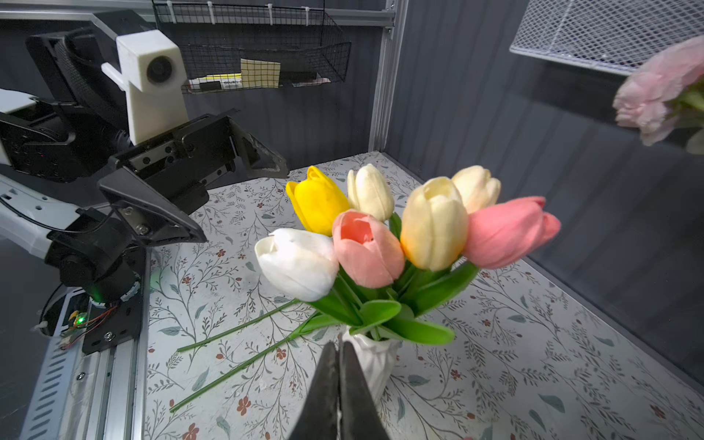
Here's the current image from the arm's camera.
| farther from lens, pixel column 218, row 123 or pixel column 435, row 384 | pixel column 435, row 384 |
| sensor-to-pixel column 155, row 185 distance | 21.7 centimetres |
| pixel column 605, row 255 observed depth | 43.8 centimetres |
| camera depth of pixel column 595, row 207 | 43.2 centimetres |
